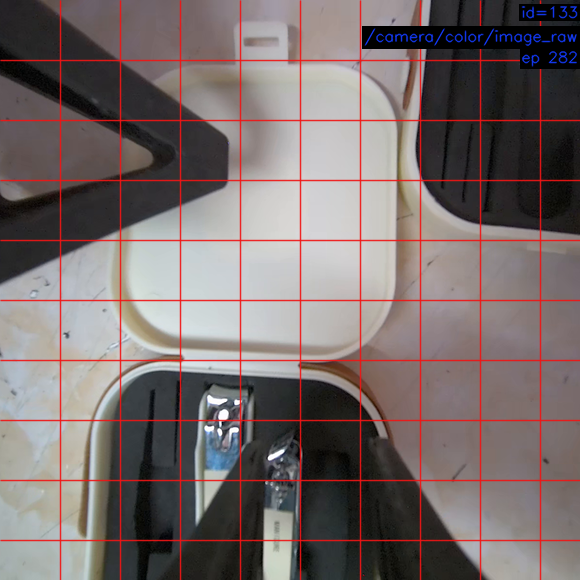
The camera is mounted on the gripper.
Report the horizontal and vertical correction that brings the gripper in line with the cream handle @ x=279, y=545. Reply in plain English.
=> Shift it 1.1 cm left and 3.7 cm down.
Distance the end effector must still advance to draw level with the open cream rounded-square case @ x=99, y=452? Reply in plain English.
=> The open cream rounded-square case @ x=99, y=452 is 2.0 cm ahead.
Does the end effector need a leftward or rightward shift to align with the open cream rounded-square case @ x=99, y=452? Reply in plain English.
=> The answer is left.
